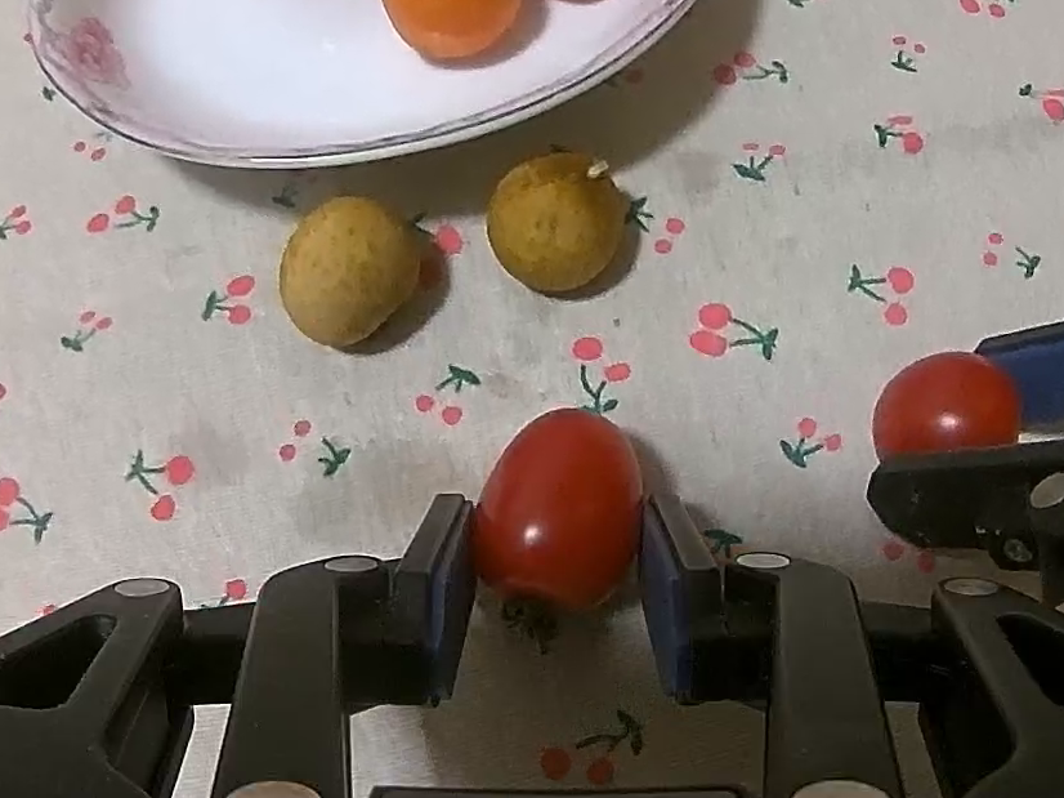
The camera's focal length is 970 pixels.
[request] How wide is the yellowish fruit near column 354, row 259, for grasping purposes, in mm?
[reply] about 30 mm
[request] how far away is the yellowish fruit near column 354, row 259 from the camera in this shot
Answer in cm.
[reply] about 18 cm
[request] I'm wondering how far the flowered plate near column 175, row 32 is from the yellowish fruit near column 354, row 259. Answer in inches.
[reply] about 4 in
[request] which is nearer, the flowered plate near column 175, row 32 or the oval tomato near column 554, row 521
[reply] the oval tomato
